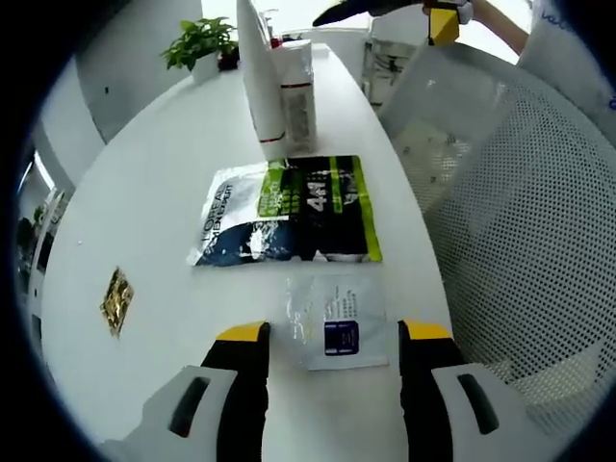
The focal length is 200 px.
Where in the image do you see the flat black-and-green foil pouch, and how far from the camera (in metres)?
(287, 211), 0.164 metres

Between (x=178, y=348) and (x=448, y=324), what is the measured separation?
0.202m

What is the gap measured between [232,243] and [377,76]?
90.32 inches

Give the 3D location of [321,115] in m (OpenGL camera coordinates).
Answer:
(-0.009, 0.175, -0.258)

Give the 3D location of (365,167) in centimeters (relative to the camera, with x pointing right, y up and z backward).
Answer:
(3.7, 6.9, -19.6)

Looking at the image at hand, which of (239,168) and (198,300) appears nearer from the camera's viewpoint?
(198,300)

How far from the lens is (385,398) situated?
95mm

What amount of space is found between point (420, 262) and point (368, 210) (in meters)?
0.060

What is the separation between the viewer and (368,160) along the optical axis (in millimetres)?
202

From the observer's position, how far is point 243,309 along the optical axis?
0.127 meters

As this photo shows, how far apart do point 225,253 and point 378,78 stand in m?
2.298

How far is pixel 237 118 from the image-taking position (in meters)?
0.274

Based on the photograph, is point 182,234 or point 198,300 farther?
point 182,234

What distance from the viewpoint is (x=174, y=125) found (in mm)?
309

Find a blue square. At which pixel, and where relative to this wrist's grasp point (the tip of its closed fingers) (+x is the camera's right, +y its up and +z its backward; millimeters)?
(336, 320), offset (8, -4, 1)

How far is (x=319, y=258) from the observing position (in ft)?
0.471

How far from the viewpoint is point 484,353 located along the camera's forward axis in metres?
0.110

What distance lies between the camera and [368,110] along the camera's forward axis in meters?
0.270

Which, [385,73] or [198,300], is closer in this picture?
[198,300]
